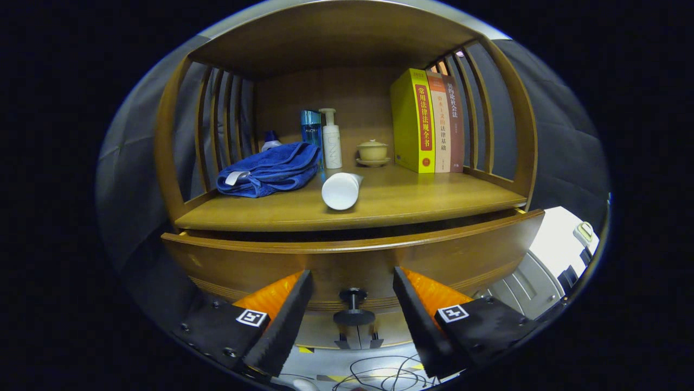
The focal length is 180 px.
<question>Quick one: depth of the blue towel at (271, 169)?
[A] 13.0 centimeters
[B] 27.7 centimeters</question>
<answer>B</answer>
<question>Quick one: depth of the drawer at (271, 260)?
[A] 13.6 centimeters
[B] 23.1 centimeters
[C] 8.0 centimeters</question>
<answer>A</answer>
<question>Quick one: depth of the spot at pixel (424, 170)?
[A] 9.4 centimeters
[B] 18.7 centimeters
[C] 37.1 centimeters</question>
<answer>C</answer>
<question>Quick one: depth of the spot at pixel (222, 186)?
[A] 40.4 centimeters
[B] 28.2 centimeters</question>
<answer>B</answer>
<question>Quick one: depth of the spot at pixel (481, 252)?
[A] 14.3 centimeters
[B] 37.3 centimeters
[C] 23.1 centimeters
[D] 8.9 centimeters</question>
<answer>A</answer>
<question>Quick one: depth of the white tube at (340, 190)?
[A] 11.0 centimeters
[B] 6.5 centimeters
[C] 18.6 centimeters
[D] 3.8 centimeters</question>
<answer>C</answer>
